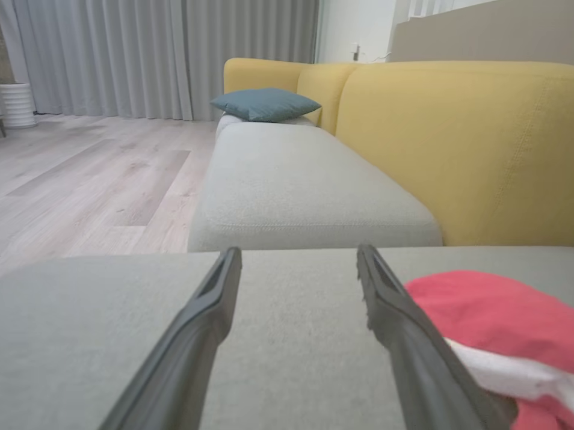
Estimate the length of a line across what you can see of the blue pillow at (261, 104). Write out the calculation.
Physical span ~ 62.8 cm
Edge pixels: (212, 104), (320, 104)
Span in the image = 320 - 212 = 108 px
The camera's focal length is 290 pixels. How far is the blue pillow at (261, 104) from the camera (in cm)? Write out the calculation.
Distance = focal length * physical span / span in the image = 290 * 62.8 / 108 = 168.6 cm
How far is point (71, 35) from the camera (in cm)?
280.9
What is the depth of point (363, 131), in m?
1.20
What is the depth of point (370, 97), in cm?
114.2
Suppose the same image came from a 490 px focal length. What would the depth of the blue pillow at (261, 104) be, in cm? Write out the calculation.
Distance = focal length * physical span / span in the image = 490 * 62.8 / 108 = 284.9 cm
